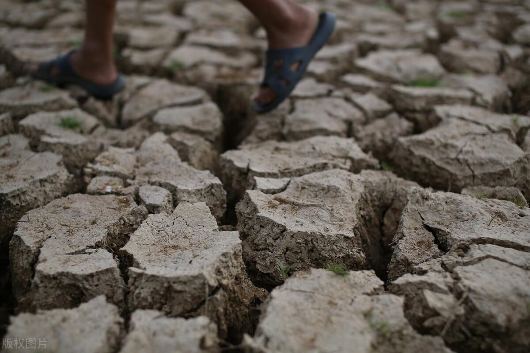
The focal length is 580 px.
The real-world width of the blue sandal at pixel <289, 58> is close to 8.1 centimeters.
The longest side of the green grass tuft at pixel <424, 82> is approximately 6.7 centimeters.
The camera depth at the blue sandal at pixel <289, 58> is 111.3 centimeters.
